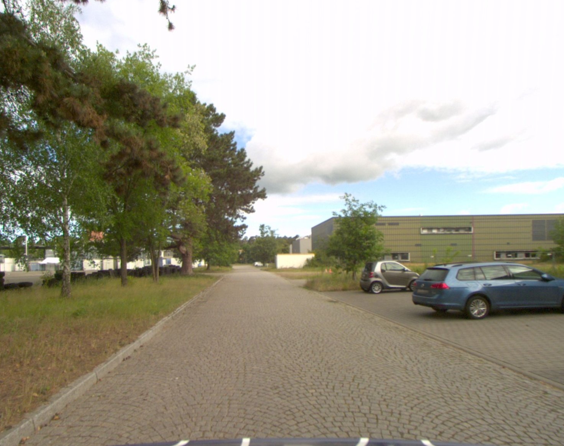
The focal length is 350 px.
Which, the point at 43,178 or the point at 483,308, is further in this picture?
the point at 43,178

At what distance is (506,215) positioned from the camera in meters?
77.9

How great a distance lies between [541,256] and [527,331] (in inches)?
2729

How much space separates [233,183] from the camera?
2402 cm

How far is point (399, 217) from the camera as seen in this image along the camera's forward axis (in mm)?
75472

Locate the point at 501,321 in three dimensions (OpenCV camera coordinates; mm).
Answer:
(5849, 2679, 9807)

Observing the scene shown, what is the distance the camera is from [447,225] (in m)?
76.0

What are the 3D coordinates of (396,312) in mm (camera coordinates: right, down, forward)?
(3748, 2999, 11791)

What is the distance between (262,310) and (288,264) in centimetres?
4609

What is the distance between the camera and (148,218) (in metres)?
18.5

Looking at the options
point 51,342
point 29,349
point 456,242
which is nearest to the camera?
point 29,349

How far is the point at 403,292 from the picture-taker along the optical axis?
17.7 m

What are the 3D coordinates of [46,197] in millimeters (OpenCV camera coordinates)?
(-8350, -906, 11771)

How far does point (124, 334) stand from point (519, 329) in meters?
9.03

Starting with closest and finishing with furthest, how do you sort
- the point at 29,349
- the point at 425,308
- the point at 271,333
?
the point at 29,349
the point at 271,333
the point at 425,308

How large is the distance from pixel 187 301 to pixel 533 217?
85039mm

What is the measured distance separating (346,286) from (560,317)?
9928 mm

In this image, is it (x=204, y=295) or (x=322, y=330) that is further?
(x=204, y=295)

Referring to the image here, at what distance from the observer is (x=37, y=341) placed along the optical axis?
576 cm

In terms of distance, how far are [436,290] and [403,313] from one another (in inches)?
86.8

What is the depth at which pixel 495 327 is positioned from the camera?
8.85 metres

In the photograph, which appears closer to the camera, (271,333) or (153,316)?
(271,333)

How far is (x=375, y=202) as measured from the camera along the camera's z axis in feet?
67.2
